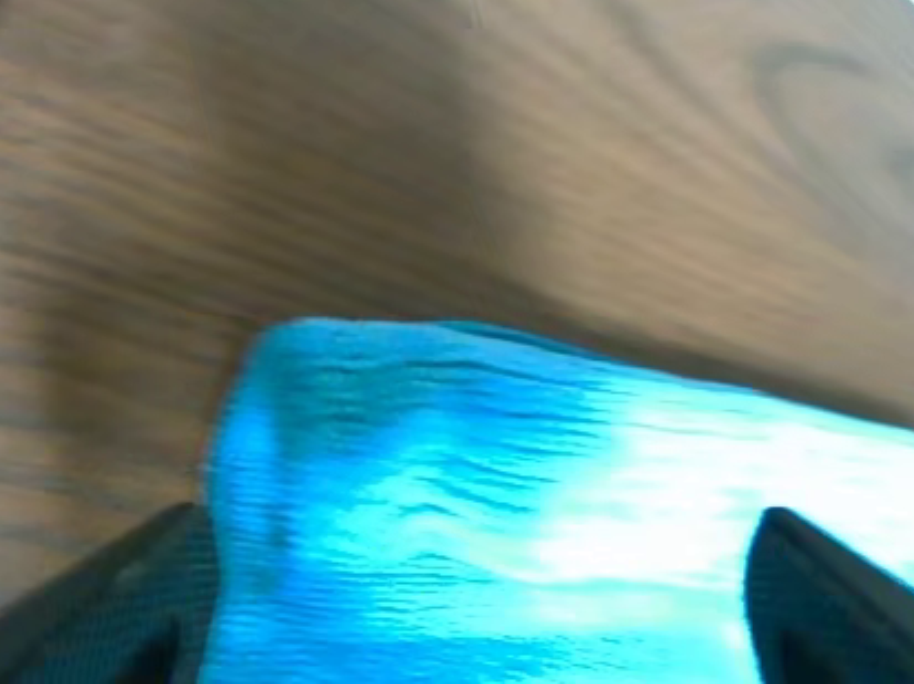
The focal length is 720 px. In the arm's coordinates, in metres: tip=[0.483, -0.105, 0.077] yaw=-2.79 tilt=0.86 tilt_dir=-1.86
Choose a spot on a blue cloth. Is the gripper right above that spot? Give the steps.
Blue cloth: at (492, 494)
Going straight down, the gripper lands at: (307, 504)
Gap right in the image ≈ 0.040 m
Gap up in the image ≈ 0.001 m
Image right, in the arm's axes = (cos(yaw), sin(yaw)) = (cos(-2.79), sin(-2.79)) = (-0.939, -0.344)
Image up, in the arm's axes = (-sin(yaw), cos(yaw)) = (0.344, -0.939)
Move = gap right × image right + gap up × image up = 0.040 × (-0.939, -0.344) + 0.001 × (0.344, -0.939) = (-0.037, -0.015) m
New position = tip + move = (0.483, -0.105) + (-0.037, -0.015) = (0.446, -0.120) m
Distance to move = √((-0.037)² + (-0.015)²) = 0.040 m
Lined up (within 0.02 m)? 0.040 ≥ 0.02, so no
